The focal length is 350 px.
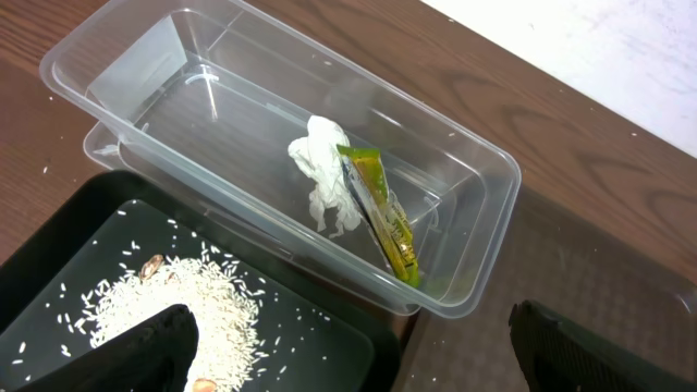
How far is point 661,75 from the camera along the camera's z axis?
41.2 centimetres

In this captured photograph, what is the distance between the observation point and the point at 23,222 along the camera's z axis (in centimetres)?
28.1

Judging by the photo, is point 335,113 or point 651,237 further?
point 651,237

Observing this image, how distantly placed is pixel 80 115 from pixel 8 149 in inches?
2.35

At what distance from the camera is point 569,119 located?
447 millimetres

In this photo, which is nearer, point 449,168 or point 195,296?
point 195,296

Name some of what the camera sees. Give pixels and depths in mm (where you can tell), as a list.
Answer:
- clear tub [164, 65]
- tissue [325, 180]: 307 mm
- black tray [328, 338]: 294 mm

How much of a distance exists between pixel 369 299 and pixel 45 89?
354 millimetres

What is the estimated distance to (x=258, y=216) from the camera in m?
0.233

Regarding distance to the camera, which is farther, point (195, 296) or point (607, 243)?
point (607, 243)

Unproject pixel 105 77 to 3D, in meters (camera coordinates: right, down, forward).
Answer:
(-0.187, -0.090, 0.266)

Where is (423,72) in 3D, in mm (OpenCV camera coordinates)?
(87, -150, 426)

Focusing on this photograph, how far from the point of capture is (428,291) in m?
0.285

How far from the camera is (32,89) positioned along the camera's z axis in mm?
322

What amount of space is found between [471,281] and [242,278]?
18.3 centimetres

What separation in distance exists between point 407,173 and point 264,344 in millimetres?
205

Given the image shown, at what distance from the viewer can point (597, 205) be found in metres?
0.406

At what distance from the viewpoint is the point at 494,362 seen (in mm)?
316
